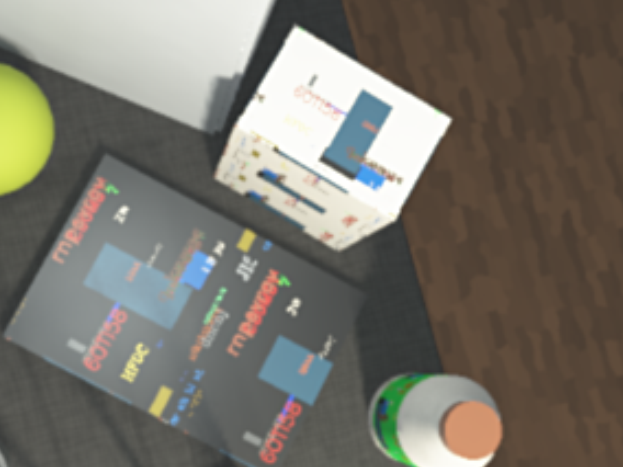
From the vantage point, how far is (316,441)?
2.381 feet

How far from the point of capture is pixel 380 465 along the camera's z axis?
2.394 ft

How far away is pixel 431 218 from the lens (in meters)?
1.500

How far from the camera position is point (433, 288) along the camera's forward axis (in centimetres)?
149.1

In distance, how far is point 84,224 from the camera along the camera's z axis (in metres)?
0.708

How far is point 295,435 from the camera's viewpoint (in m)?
0.713

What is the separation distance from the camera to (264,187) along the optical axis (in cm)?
67.7

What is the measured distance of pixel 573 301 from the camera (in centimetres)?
151.6
